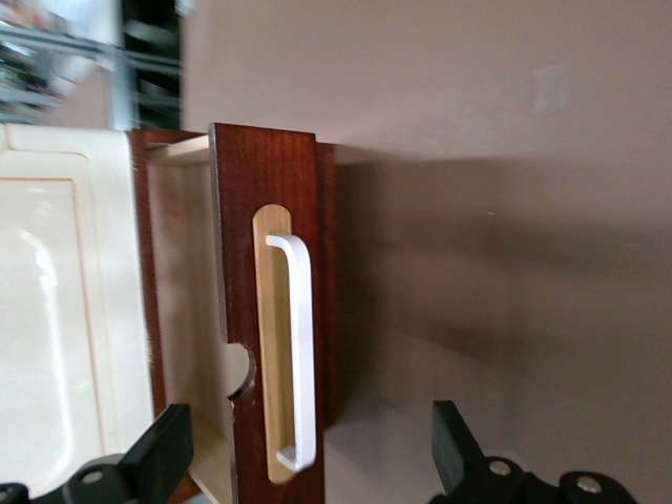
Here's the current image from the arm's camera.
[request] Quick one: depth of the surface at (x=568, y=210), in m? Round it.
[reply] The camera is 0.26 meters from the surface at (x=568, y=210).
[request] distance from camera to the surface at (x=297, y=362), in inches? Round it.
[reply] Its depth is about 10 inches.
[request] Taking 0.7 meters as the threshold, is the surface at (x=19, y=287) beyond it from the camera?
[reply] no
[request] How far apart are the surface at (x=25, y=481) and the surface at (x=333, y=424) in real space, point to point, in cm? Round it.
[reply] Around 30 centimeters, point to point.
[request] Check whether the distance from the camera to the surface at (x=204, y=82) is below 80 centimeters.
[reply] yes
